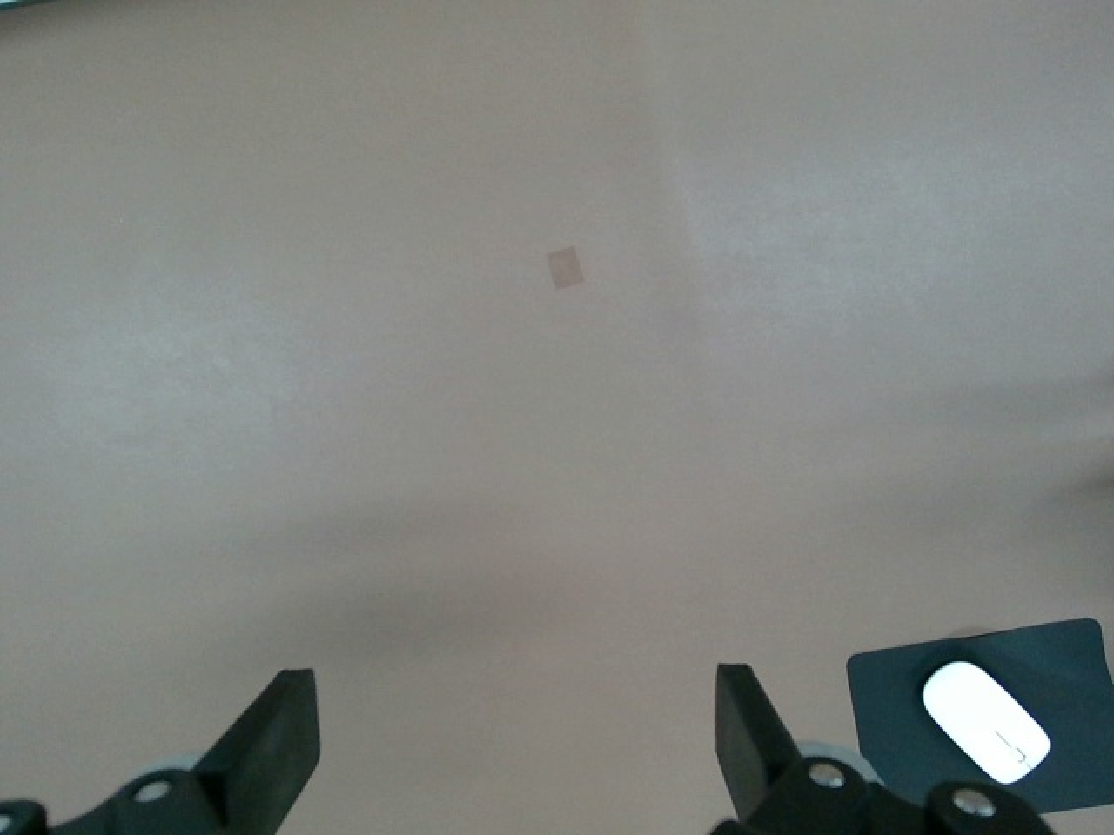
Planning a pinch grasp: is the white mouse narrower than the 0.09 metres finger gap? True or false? true
